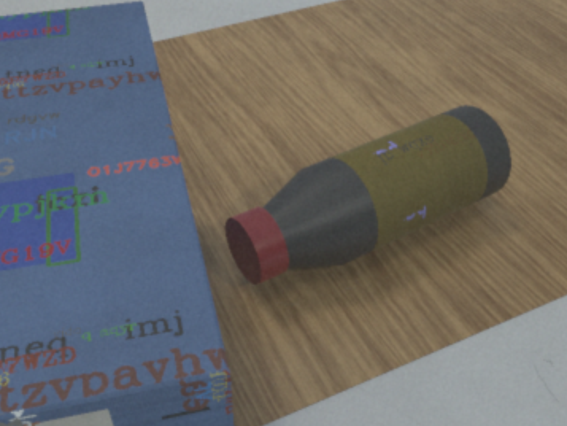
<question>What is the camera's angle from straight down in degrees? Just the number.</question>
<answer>48</answer>
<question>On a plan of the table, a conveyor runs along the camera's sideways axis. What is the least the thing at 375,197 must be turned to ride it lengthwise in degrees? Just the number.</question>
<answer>33</answer>
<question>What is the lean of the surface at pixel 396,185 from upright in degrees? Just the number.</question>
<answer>49</answer>
